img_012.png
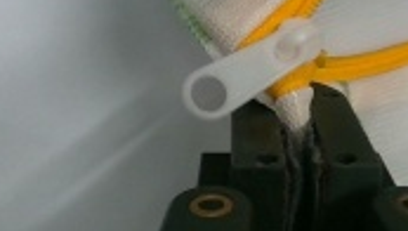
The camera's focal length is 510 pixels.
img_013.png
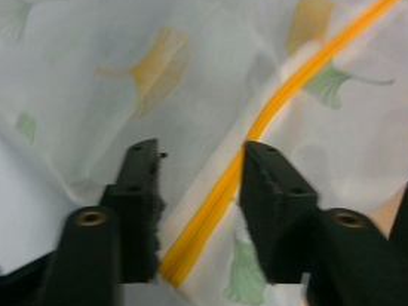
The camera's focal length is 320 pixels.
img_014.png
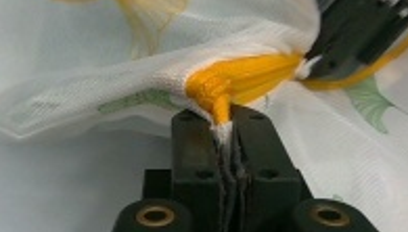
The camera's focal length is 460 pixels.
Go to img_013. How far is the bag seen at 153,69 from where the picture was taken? 23 centimeters
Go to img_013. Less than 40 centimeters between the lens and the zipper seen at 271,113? yep
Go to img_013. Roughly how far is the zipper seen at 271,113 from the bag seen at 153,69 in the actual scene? 9 centimeters
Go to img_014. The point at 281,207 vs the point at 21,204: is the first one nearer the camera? yep
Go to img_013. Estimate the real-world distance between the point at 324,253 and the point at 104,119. 19 centimeters
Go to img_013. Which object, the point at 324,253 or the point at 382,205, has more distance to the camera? the point at 382,205
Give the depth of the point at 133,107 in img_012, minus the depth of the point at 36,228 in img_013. -6 centimeters
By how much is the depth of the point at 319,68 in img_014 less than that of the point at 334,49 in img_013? 4 centimeters
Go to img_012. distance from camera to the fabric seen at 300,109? 9 centimeters
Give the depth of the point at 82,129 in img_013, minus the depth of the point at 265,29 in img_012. 13 centimeters
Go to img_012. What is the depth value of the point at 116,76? 13 centimeters
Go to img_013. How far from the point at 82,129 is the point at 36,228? 7 centimeters
